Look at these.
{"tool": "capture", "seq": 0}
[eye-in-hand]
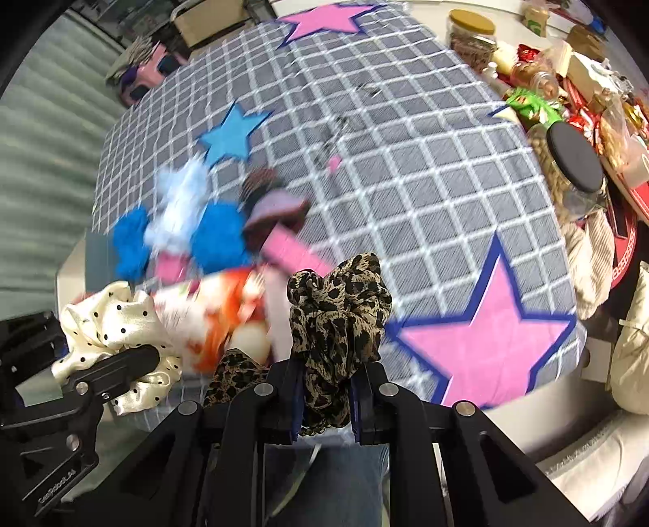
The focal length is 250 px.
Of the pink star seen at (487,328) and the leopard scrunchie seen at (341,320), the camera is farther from the pink star.
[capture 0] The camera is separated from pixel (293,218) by 23 centimeters.
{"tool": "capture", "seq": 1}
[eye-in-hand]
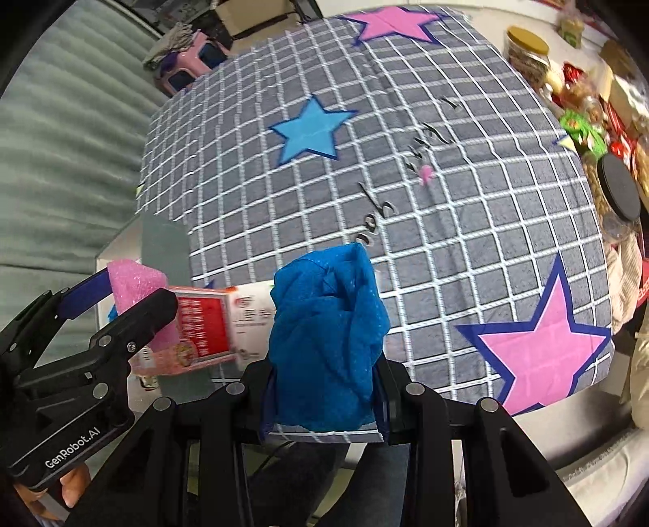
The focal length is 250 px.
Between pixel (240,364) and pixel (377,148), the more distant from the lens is pixel (377,148).
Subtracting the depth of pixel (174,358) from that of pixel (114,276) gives -5 centimeters.
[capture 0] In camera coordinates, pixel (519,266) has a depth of 20 centimeters.
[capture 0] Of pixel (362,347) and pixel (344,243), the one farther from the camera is pixel (344,243).
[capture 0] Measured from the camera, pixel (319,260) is 21 centimeters away.
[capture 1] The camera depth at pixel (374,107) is 28 centimeters.
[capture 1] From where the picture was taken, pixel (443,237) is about 25 centimeters away.
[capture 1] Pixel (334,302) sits 10 centimeters from the camera.
